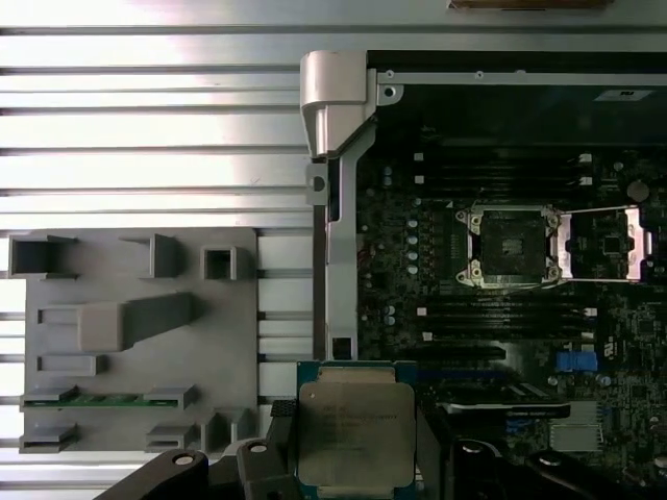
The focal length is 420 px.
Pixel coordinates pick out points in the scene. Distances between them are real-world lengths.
A straight line from point <516, 199> to point <328, 416> would be 11.7 inches long.
The camera is separated from point <230, 278> by 15.3 inches.
Relative to point <328, 416>, point <527, 404> is further back by 5.9 inches.
The depth at point <504, 150> is 14.7 inches.
distance from point <24, 425> to point <527, 404> is roughly 17.4 inches
Point <579, 17> lies at roughly 15.9 inches from the camera.
Point <24, 425> appears at a camera distance of 15.0 inches.
